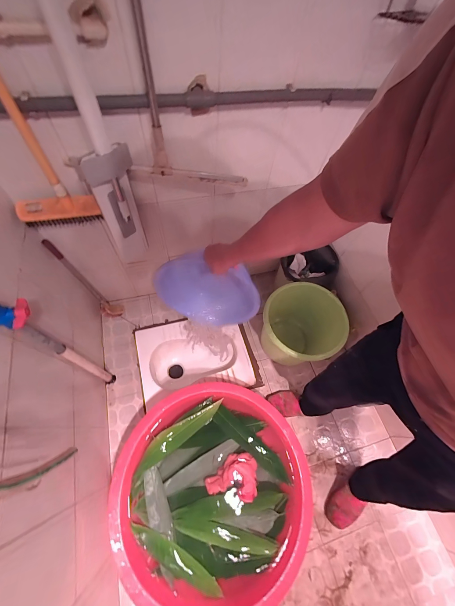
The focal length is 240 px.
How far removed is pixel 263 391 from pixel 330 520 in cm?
52.3

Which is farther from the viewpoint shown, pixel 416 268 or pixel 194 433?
pixel 194 433

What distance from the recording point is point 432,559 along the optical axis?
92.5cm

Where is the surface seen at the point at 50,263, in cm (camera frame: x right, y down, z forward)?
(-58.9, -13.2, 81.0)

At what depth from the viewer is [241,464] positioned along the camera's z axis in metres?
0.927

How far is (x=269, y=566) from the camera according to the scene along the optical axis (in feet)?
2.642

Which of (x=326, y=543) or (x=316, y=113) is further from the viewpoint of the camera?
(x=326, y=543)

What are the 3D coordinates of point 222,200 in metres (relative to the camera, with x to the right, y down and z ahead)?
(-0.018, -0.374, 0.886)

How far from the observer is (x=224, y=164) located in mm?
735

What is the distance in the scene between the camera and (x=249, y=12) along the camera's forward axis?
0.476 m

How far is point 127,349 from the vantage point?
117.3 centimetres

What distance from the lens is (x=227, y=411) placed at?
102.2 cm

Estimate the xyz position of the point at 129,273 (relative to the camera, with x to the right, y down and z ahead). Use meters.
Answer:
(-0.434, -0.134, 1.082)

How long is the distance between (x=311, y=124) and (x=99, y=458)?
4.242 ft

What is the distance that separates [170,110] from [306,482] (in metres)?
1.287

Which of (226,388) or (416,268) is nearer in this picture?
(416,268)

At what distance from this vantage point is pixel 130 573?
748 millimetres

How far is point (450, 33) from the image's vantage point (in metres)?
0.152

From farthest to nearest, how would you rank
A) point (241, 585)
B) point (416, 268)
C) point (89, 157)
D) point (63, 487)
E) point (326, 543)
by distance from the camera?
1. point (326, 543)
2. point (241, 585)
3. point (63, 487)
4. point (89, 157)
5. point (416, 268)

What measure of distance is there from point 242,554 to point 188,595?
0.626ft

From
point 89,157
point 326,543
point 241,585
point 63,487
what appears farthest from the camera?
point 326,543

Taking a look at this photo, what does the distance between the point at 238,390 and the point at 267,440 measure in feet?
0.786

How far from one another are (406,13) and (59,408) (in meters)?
1.320
